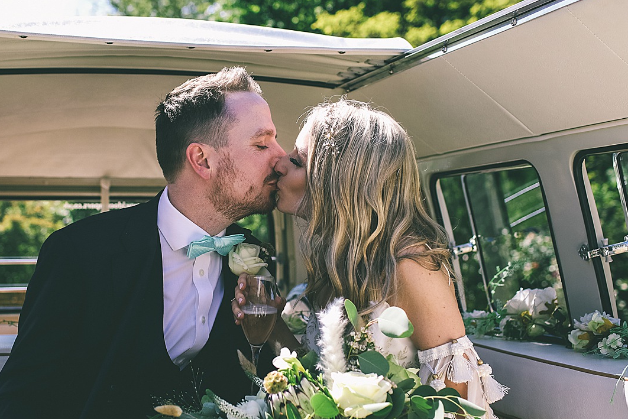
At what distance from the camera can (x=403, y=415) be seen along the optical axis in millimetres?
1983

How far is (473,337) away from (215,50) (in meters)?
1.91

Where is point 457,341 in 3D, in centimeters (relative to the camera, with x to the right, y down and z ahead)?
(46, 43, 236)

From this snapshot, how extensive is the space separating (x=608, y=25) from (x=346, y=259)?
45.5 inches

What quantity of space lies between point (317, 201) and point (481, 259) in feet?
6.69

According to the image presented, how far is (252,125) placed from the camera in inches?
108

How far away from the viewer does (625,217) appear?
134 inches

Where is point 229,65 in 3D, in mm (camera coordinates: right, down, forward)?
(-428, -723, 3522)

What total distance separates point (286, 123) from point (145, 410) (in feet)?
7.65

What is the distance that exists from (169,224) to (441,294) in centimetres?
108

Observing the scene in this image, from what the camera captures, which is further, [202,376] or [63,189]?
[63,189]

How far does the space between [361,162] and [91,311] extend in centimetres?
112

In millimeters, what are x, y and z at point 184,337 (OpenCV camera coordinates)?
(-505, 498, 2723)

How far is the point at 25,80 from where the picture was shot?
3.47 meters

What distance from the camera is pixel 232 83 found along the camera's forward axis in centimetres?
282

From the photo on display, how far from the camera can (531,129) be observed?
10.9 ft

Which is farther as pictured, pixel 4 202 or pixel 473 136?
pixel 4 202

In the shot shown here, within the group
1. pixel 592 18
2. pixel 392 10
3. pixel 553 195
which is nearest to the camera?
pixel 592 18

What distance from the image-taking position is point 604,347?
9.86ft

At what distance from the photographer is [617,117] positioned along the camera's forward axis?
2.91 meters

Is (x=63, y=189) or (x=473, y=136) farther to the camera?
(x=63, y=189)

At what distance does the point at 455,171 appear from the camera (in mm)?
4205

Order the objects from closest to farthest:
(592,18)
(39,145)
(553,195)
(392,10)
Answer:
1. (592,18)
2. (553,195)
3. (39,145)
4. (392,10)
